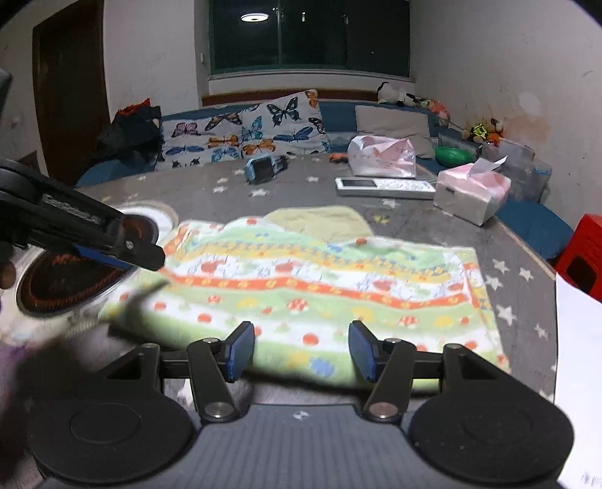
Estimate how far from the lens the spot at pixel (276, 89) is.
2063 millimetres

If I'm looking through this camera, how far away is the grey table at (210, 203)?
390 millimetres

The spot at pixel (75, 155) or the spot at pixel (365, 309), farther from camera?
the spot at pixel (75, 155)

